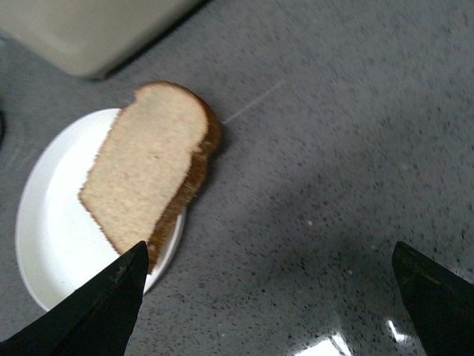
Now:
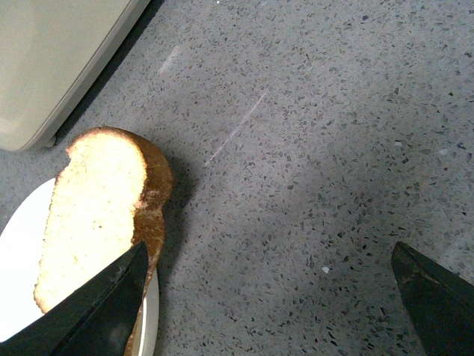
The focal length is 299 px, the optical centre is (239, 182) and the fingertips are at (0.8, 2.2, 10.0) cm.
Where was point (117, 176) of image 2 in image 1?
[178, 124]
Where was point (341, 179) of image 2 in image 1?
[335, 167]
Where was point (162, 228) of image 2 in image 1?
[205, 169]
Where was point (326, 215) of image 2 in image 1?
[319, 188]
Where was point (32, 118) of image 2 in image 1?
[94, 50]
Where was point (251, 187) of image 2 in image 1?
[271, 157]
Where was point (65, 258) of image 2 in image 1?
[115, 174]
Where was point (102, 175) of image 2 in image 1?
[163, 119]
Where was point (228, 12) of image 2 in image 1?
[284, 16]
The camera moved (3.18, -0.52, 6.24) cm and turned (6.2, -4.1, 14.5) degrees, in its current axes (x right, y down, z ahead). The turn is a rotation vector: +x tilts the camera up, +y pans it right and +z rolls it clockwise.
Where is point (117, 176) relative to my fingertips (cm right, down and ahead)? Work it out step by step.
Match in image 1: (178, 124)
Lens distortion: small
Without the rotation = (178, 124) rotated by (-6.2, 4.1, -14.5) degrees = (192, 171)
Disparity in x = 192 - 117 = 75 px
Pixels from centre = 192 - 239 = -47 px
Depth = (focal length * move right - pixels from centre * move ahead) / disparity = (299 * 3.18 - (-47) * 6.24) / 75 = (950.82 - (-293.28)) / 75 = 1244.1 / 75 = 16.6 cm
Right of the camera = (x - centre x) * depth / focal length = (117 - 239) * 16.6 / 299 = -6.8 cm
Down from the camera = (y - centre y) * depth / focal length = (176 - 182) * 16.6 / 299 = -0.3 cm
Offset = (right, down, depth) - fingertips = (-6.8, -0.3, 16.6) - (0.8, 2.2, 10.0) = (-7.6, -2.5, 6.6) cm
Between the fingers? no
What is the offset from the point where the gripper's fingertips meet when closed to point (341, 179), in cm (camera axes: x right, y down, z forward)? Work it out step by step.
Match in image 1: (335, 167)
Lens distortion: small
Without the rotation = (335, 167) rotated by (-6.2, 4.1, -14.5) degrees = (356, 172)
Disparity in x = 356 - 341 = 15 px
Pixels from centre = 356 - 239 = 117 px
Depth = (focal length * move right - pixels from centre * move ahead) / disparity = (299 * 3.18 - 117 * 6.24) / 15 = (950.82 - 730.08) / 15 = 220.74 / 15 = 14.7 cm
Right of the camera = (x - centre x) * depth / focal length = (341 - 239) * 14.7 / 299 = 5.0 cm
Down from the camera = (y - centre y) * depth / focal length = (179 - 182) * 14.7 / 299 = -0.1 cm
Offset = (right, down, depth) - fingertips = (5.0, -0.1, 14.7) - (0.8, 2.2, 10.0) = (4.2, -2.3, 4.7) cm
Between the fingers? no
